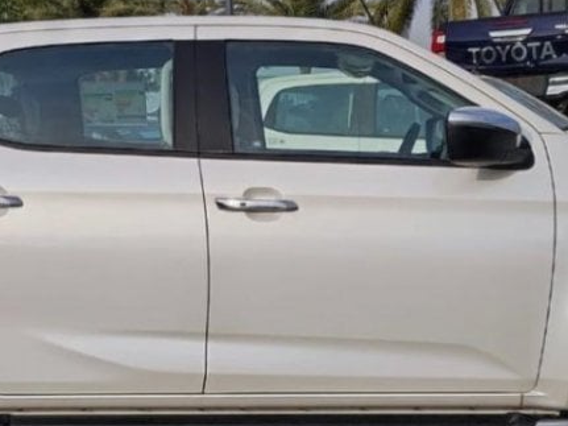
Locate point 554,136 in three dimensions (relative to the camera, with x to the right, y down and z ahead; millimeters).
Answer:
(983, -276, 5191)

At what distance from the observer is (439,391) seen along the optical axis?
16.8 feet

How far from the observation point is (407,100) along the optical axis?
535 centimetres

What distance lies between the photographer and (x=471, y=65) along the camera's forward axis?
14293mm

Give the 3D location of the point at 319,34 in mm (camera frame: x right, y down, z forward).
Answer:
(133, -664, 5354)

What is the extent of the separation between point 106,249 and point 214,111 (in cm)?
66

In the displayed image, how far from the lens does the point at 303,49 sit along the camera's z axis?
211 inches

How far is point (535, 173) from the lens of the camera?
5079 mm

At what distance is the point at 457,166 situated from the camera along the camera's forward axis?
16.7ft

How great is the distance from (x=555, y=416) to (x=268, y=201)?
1.31m

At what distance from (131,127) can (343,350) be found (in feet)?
3.76

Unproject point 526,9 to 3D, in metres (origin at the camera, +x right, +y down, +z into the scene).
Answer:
(2.83, -2.36, 16.71)

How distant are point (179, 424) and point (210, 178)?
0.91 meters

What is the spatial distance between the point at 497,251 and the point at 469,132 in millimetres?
437

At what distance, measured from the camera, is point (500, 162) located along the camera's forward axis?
5013 millimetres

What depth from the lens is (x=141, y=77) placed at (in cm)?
539

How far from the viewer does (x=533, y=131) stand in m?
5.16

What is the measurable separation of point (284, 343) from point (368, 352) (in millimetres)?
307
